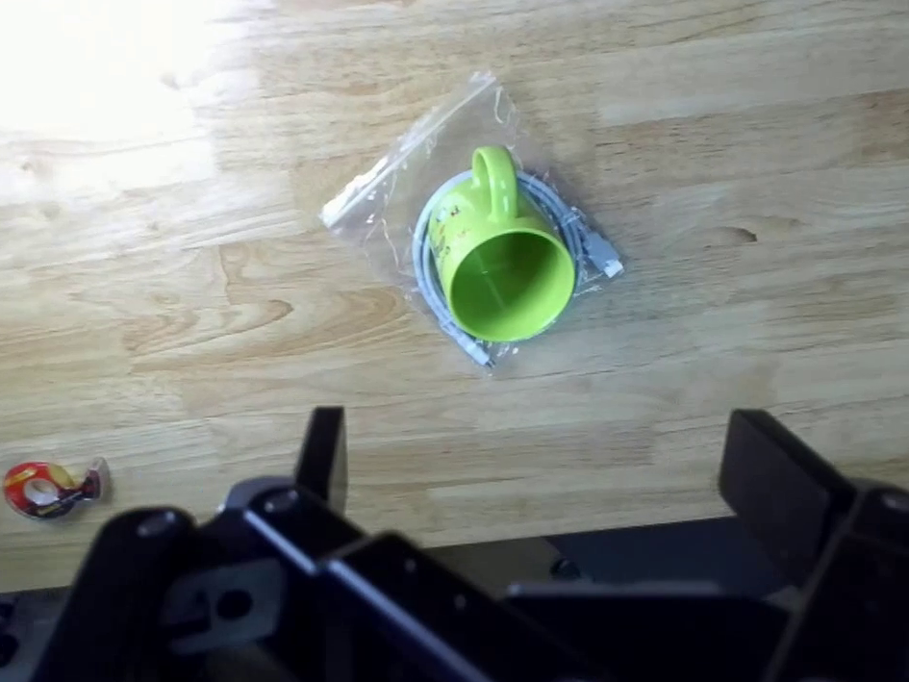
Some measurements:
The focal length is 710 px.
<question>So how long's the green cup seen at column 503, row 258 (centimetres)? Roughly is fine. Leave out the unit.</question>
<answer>12</answer>
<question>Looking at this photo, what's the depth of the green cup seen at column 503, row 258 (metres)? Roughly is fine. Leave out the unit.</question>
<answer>0.55</answer>
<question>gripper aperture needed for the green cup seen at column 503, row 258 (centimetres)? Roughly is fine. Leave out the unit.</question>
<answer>8</answer>
